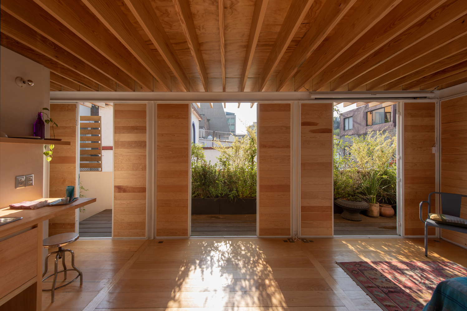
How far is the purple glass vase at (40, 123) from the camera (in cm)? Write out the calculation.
Endpoints: (40, 112), (40, 138)
Physical span ≈ 27.3 cm
Span in pixels = 138 - 112 = 26 px
Focal length ≈ 180 px
Distance from the camera = focal length · physical span / span in pixels = 180 · 27.3 / 26 = 189.0 cm
